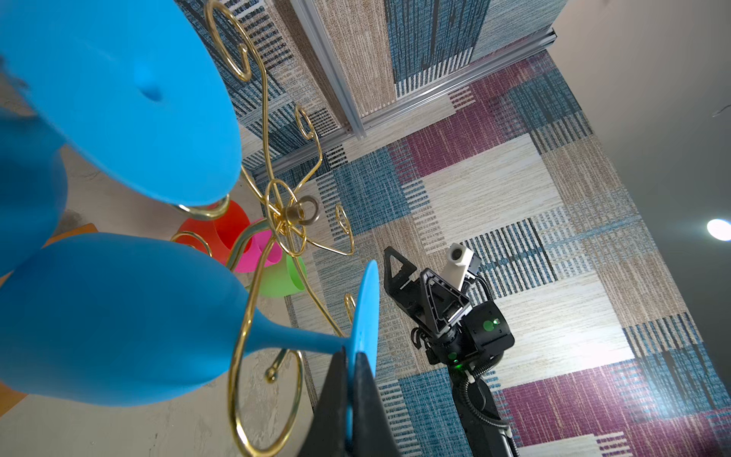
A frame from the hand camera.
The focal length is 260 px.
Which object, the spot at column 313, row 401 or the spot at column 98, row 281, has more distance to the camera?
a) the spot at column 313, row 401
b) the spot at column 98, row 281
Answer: a
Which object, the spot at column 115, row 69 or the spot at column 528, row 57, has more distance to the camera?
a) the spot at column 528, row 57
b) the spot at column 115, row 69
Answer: a
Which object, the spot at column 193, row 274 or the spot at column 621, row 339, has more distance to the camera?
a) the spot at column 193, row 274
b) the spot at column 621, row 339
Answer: b
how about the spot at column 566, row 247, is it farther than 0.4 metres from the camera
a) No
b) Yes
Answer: b
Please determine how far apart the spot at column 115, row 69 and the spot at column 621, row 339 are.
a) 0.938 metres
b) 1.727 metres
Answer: a
